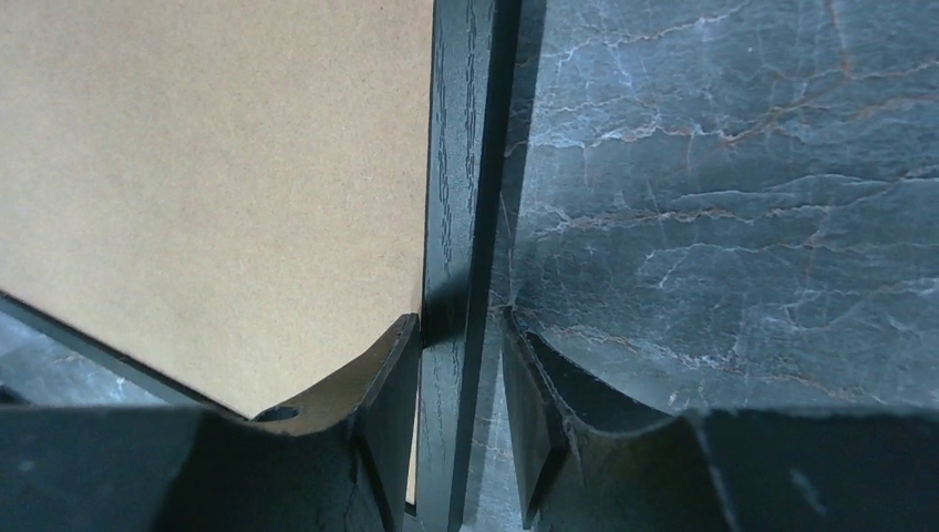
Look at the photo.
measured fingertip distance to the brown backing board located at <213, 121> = 10.7 cm
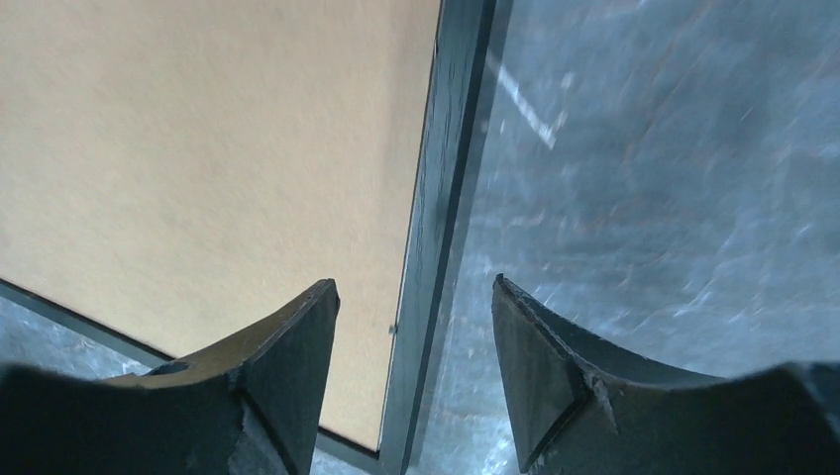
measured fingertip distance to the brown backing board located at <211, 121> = 14.3 cm
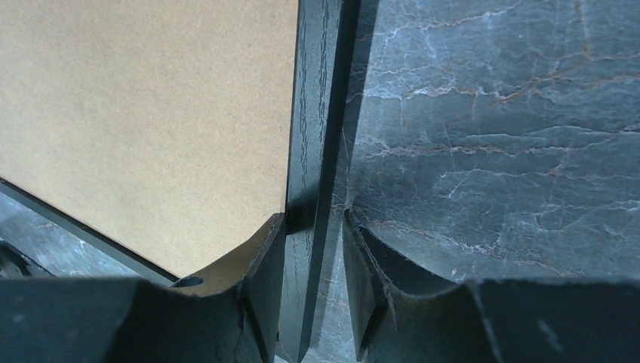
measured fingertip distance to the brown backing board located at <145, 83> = 10.8 cm
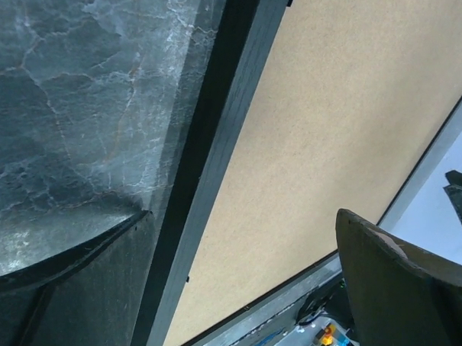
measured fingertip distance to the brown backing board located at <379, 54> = 14.4 cm
